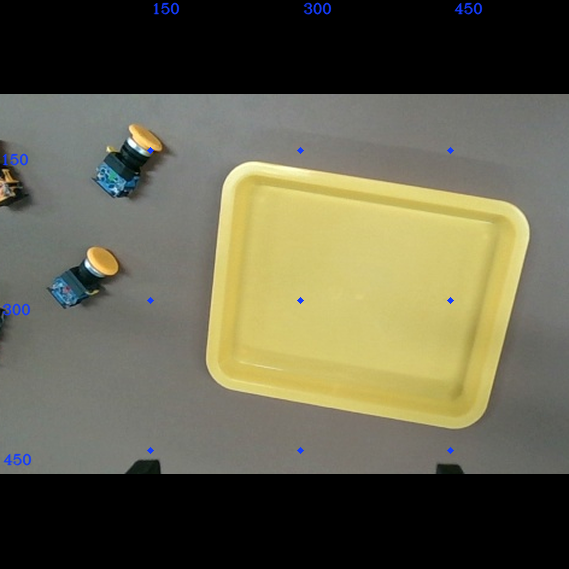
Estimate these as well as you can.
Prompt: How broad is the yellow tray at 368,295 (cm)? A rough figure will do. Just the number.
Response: 33

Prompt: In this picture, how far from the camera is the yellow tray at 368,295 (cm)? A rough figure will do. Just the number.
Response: 55

